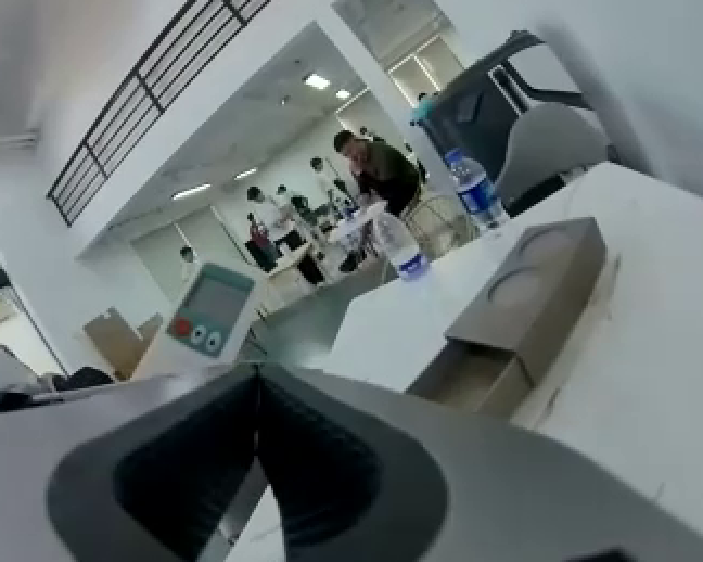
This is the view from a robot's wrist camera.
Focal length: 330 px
Input: how far between the surface at (541, 346) and the surface at (467, 18)
Output: 2.7 metres
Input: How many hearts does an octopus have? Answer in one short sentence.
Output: An octopus has three hearts.
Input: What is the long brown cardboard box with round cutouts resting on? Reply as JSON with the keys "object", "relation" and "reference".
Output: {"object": "brown cardboard box", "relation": "on", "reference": "white table"}
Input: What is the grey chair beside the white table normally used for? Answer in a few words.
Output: Sitting on
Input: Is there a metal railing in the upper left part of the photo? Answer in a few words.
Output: Yes, there is.
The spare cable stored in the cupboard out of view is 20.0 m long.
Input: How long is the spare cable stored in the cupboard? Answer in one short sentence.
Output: The spare cable is 20.0 m long.
